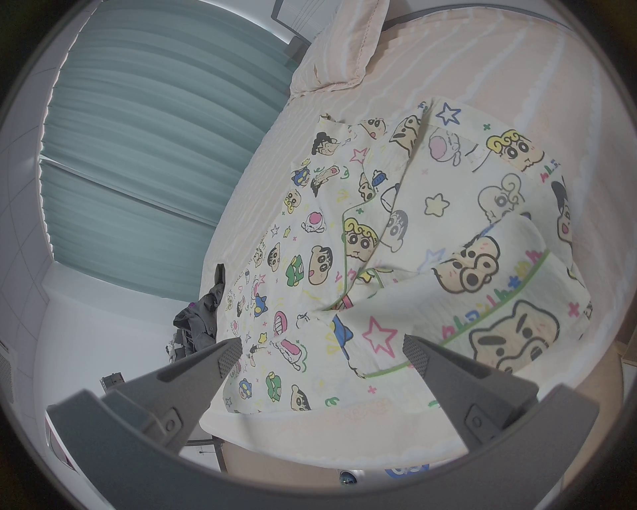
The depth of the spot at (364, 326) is 116 mm.
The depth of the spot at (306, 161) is 342 mm.
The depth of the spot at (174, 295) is 2009 mm.
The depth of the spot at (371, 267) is 166 mm.
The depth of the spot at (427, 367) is 63 mm.
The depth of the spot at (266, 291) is 309 mm.
